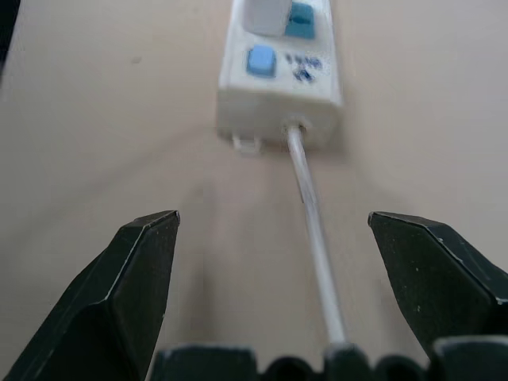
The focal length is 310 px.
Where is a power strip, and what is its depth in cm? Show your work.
Location: (279, 83)
Endpoints: (220, 75), (338, 75)
Size in the image = 338 − 220 = 118 px
Real size ≈ 6.1 cm
Depth = focal length × real size ÷ size in the image = 310 × 6.1 ÷ 118 = 16.0 cm
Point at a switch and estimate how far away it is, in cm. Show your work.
Location: (262, 59)
Endpoints: (248, 60), (276, 62)
Size in the image = √((276 − 248)² + (62 − 60)²) = 28 px
Real size ≈ 1.3 cm
Depth = focal length × real size ÷ size in the image = 310 × 1.3 ÷ 28 = 14.4 cm
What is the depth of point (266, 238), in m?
0.149
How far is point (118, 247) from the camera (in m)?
0.069
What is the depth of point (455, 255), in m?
0.065
